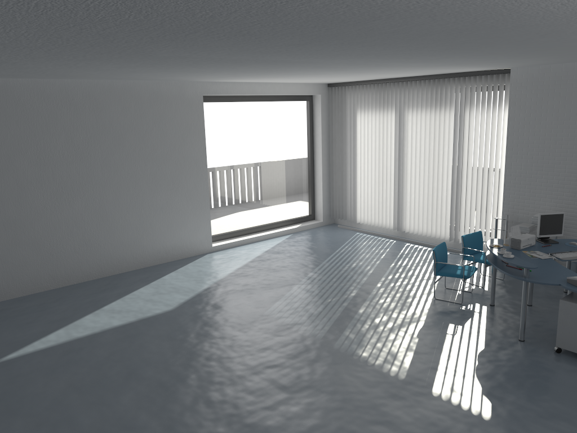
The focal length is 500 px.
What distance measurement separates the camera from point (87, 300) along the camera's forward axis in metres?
7.35

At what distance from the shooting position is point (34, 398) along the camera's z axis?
4.82 m

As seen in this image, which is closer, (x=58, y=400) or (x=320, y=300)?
(x=58, y=400)

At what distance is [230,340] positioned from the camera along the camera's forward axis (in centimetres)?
592

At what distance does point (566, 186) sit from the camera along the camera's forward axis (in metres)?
7.60

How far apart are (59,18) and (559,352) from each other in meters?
5.57

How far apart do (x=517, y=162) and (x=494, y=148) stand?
56 cm

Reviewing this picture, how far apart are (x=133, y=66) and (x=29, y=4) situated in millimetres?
3438

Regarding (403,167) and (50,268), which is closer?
(50,268)

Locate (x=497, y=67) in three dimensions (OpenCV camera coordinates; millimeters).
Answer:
(3239, -2306, 7732)

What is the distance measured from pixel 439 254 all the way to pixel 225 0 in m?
5.36

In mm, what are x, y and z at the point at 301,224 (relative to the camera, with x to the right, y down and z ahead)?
(300, 185, 11339)

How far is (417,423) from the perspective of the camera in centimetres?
427

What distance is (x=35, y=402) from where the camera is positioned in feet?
15.6

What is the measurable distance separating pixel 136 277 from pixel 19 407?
12.3 ft

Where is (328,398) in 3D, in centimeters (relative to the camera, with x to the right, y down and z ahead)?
(37, 170, 466)

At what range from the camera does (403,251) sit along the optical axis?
9.34 metres

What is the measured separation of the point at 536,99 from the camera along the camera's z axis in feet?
25.3

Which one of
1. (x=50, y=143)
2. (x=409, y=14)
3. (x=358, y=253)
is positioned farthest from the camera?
(x=358, y=253)

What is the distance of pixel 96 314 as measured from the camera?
680 centimetres

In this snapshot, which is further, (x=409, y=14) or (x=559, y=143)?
(x=559, y=143)

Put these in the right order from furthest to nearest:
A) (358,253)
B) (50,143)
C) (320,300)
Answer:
(358,253)
(50,143)
(320,300)

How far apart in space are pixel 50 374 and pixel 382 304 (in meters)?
4.15
